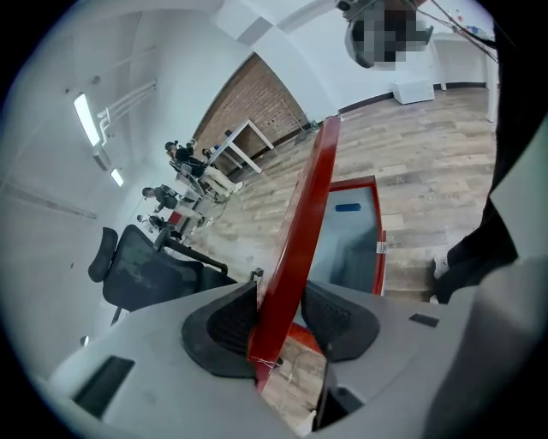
Please report how much more distance separates the camera from point (178, 285) than from point (304, 202). Answer in millimetres. -> 516 mm
Tell me the distance from the viewpoint to point (247, 142). Answer in millimetres. -> 2506 mm
How far back from the lens is point (383, 207), in millimetres? -> 646 mm
Estimate how far from the lens point (252, 171) is. Answer in millimetres. -> 2513 mm
Does the camera see point (253, 219) at a greater distance than point (311, 220)? Return a boolean. -> true
Point (247, 142) from point (253, 219), distance, in millimetres? -> 1959 mm
